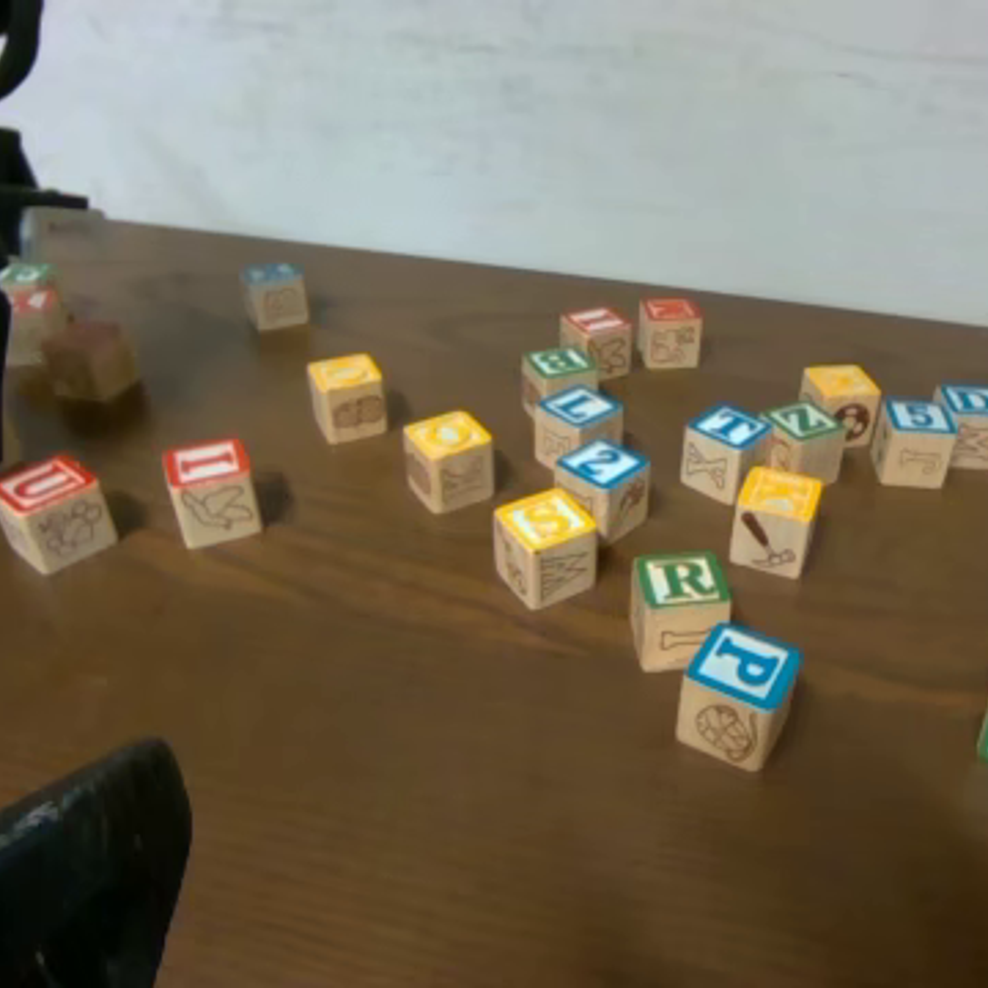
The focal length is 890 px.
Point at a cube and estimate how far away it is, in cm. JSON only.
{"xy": [739, 673], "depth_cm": 27.8}
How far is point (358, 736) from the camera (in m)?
0.29
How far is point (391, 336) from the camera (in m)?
0.53
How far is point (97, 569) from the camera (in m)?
0.35
